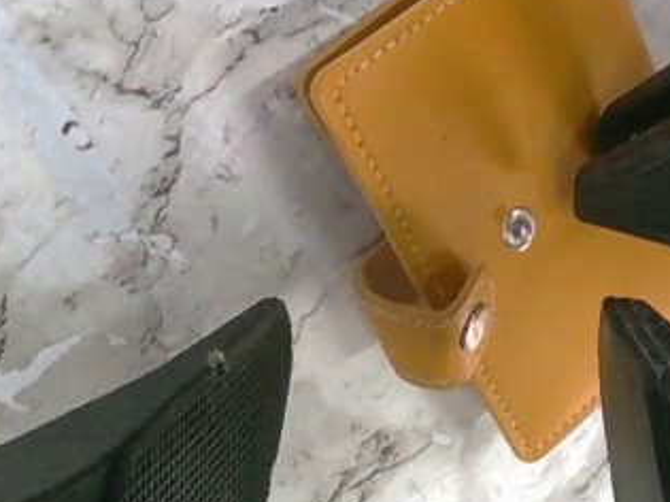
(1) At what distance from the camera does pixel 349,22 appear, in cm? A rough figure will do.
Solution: approximately 18 centimetres
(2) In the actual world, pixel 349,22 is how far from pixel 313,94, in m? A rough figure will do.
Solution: approximately 0.03 metres
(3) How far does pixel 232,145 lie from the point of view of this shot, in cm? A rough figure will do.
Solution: approximately 18 centimetres
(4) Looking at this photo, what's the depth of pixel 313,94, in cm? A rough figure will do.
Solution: approximately 16 centimetres
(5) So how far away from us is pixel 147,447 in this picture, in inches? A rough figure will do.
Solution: approximately 4 inches
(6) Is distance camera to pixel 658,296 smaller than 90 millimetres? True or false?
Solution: false
